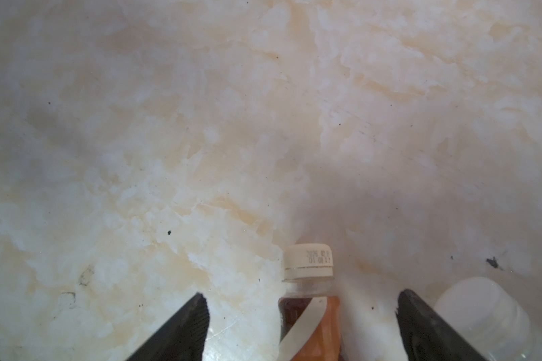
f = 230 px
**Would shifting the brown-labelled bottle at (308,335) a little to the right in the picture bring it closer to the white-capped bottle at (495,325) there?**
Yes

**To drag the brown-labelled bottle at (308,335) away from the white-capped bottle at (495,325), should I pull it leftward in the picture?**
Yes

